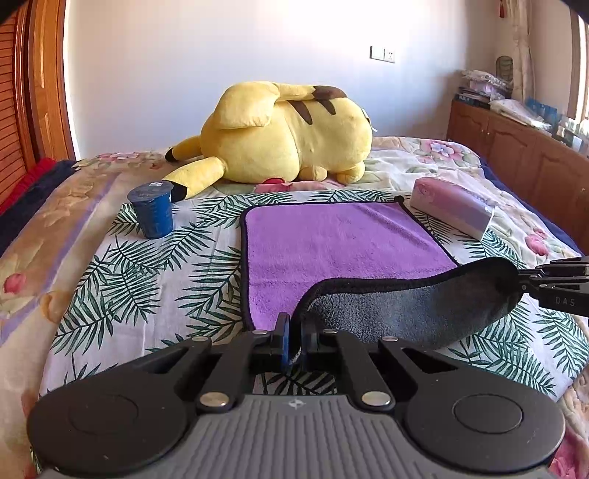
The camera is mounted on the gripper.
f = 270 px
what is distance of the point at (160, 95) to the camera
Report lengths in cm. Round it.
It's roughly 118 centimetres from the lens.
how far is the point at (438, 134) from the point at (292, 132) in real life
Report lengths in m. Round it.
Around 1.56 metres, point to point.
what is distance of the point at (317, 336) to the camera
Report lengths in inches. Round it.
Estimated at 4 inches.
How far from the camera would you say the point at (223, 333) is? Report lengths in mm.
It's 227 millimetres away.
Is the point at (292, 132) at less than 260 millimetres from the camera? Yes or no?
No.
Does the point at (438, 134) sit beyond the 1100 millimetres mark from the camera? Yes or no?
Yes.
